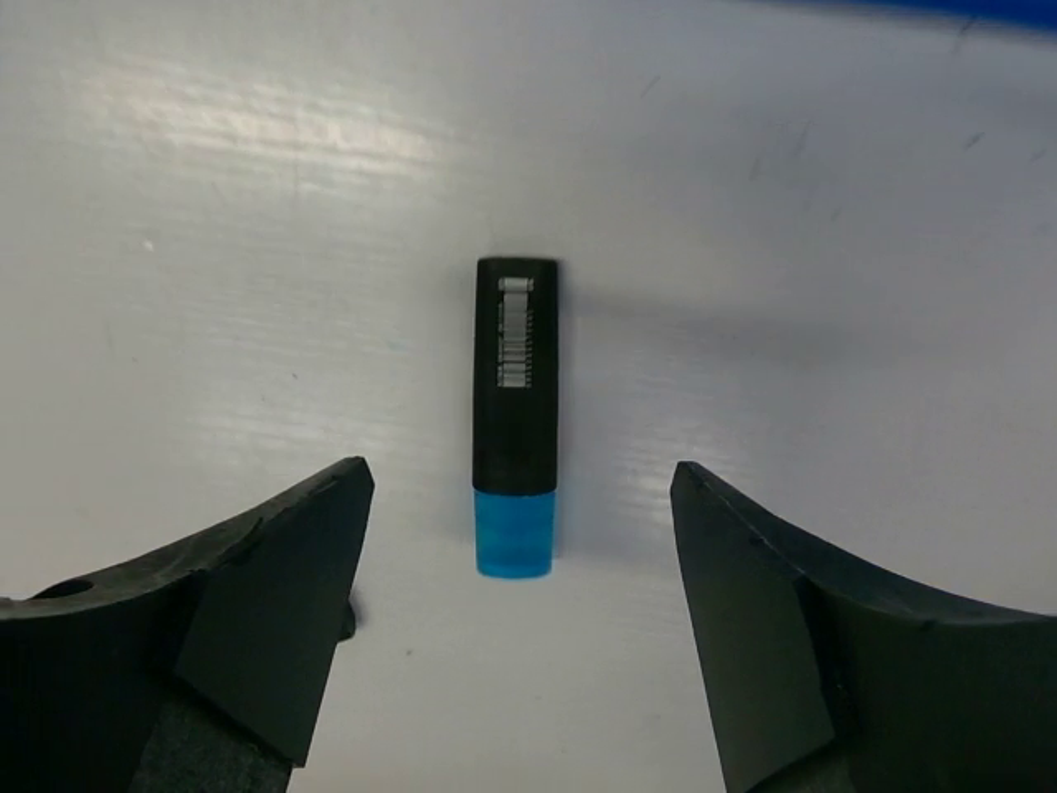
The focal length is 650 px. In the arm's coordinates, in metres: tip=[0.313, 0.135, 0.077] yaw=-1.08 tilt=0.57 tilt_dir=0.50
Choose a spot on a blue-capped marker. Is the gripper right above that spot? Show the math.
Blue-capped marker: pixel (516, 334)
Where the gripper would land: (526, 404)
Error right in the picture ≈ -0.003 m
Error up in the picture ≈ 0.021 m
Picture right, in the arm's axes = (cos(yaw), sin(yaw)) = (cos(-1.08), sin(-1.08)) = (0.471, -0.882)
Picture up, in the arm's axes = (-sin(yaw), cos(yaw)) = (0.882, 0.471)
Move = error right · picture right + error up · picture up = -0.003 · (0.471, -0.882) + 0.021 · (0.882, 0.471) = (0.017, 0.013) m
Goal = tip + move = (0.313, 0.135) + (0.017, 0.013) = (0.330, 0.148) m
Distance to move = √(0.017² + 0.013²) = 0.021 m
Lined up (within 0.02 m)? 0.021 ≥ 0.02, so no
